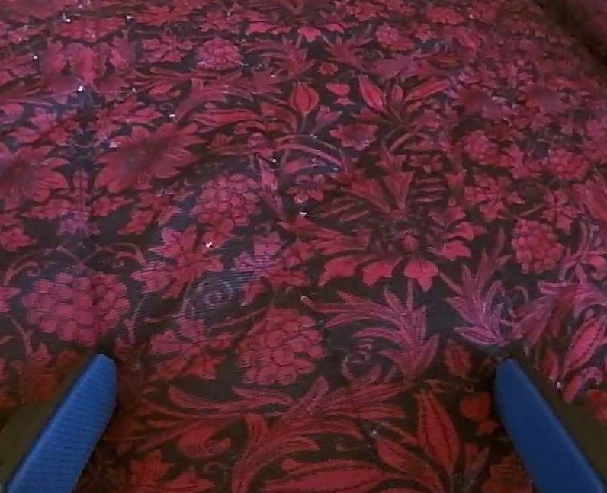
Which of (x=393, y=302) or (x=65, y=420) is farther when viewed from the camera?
(x=393, y=302)

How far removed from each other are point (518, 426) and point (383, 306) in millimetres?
45

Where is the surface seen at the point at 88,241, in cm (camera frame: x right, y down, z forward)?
(-5.7, -0.1, 11.7)

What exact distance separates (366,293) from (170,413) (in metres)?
0.06

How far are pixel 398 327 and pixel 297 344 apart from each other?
25 millimetres

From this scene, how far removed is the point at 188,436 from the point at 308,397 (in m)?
0.03

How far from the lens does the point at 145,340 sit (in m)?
0.11

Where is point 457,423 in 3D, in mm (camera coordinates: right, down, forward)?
(36, 42, 102)

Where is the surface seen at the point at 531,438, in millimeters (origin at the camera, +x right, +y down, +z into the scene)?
(49, 42, 87)

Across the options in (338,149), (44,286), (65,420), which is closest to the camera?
(65,420)

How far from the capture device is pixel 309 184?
13.8cm

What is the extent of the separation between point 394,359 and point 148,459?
6.2 cm

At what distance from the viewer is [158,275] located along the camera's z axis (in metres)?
0.12

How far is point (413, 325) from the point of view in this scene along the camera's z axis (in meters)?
0.12

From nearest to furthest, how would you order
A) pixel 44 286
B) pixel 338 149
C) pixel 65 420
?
pixel 65 420
pixel 44 286
pixel 338 149

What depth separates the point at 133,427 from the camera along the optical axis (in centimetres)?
9.5

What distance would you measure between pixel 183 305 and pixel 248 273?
0.061 feet

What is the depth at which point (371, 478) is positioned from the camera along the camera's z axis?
0.304 ft

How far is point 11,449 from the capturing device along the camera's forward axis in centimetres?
6.9

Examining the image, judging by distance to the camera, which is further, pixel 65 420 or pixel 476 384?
pixel 476 384

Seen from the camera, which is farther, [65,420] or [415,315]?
[415,315]

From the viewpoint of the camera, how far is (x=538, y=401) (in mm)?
89

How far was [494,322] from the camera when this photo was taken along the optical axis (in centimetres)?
11.9
